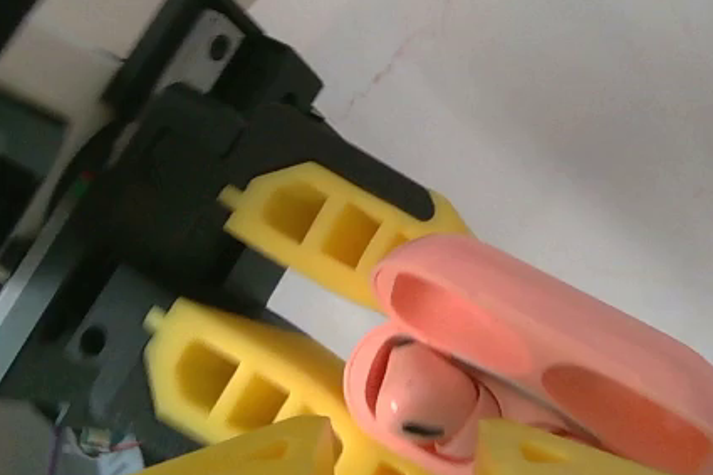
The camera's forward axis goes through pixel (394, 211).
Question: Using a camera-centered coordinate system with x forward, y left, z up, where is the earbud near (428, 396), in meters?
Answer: (0.106, -0.006, -0.030)

